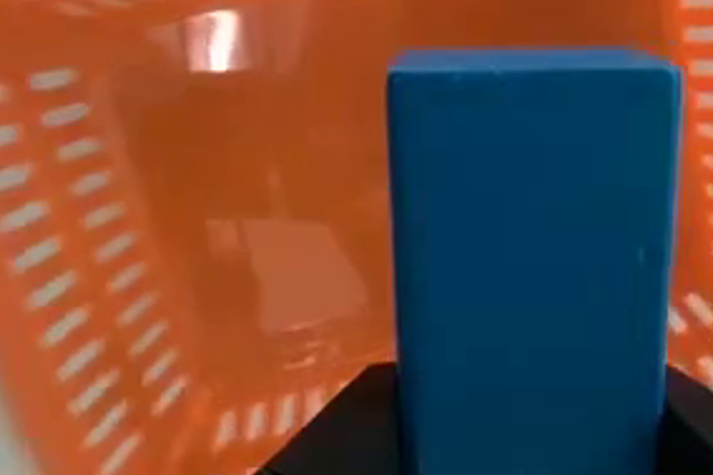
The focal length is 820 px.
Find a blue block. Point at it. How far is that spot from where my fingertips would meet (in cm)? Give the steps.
Where the fingertips would meet: at (542, 410), depth: about 10.9 cm
Blue block: at (530, 129), depth: about 7.8 cm
Ahead = object depth - fingertip depth = 7.8 - 10.9 = -3.1 cm
Right of the fingertips: about -0.4 cm
Down from the fingertips: about -3.2 cm
Distance = sqrt(ahead^2 + right^2 + down^2) = sqrt((-3.1)^2 + (-0.4)^2 + (-3.2)^2) = 4.5 cm
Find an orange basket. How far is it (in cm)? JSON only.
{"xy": [119, 54], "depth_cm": 17.3}
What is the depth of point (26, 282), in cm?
14.4
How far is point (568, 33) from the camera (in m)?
0.182
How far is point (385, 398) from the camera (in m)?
0.095
